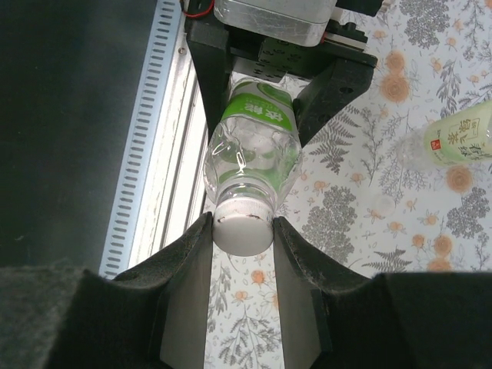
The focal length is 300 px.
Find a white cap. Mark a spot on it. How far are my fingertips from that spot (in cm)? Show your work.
Where the fingertips would meet: pixel (243, 222), depth ≈ 14.9 cm
White cap: pixel (243, 219), depth ≈ 13.3 cm
Forward = object depth − fingertip depth = 13.3 − 14.9 = -1.6 cm
Right of the fingertips ≈ 0.0 cm
Down from the fingertips ≈ -0.3 cm
Distance = √(forward² + right² + down²) = √((-1.6)² + 0.0² + (-0.3)²) = 1.6 cm
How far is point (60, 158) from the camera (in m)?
0.447
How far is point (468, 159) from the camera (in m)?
0.337
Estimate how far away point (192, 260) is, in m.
0.090
